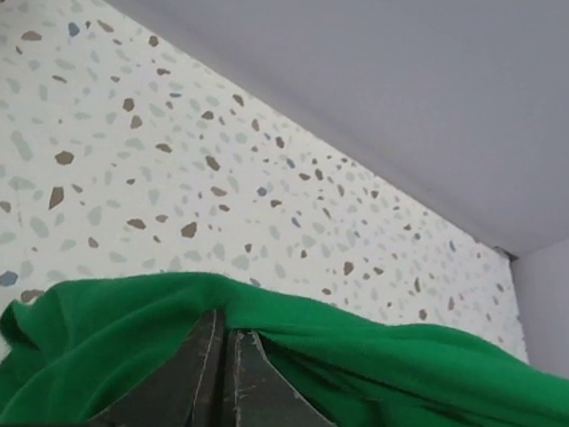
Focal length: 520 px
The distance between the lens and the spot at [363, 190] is 78 centimeters.
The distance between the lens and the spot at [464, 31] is 66 centimeters.
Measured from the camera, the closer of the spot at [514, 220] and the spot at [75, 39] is the spot at [75, 39].
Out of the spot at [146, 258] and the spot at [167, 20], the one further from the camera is the spot at [167, 20].
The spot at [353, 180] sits 77 centimeters from the camera.
